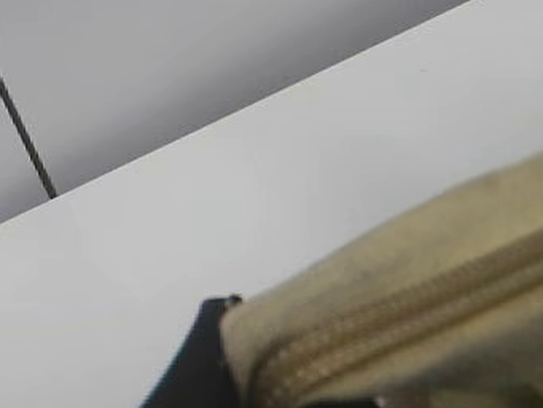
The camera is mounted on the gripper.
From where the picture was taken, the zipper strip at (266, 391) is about nine centimetres away.
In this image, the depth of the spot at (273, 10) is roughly fifty-five centimetres.
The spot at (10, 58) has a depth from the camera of forty-six centimetres.
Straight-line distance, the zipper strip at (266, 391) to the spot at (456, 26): fifty centimetres.
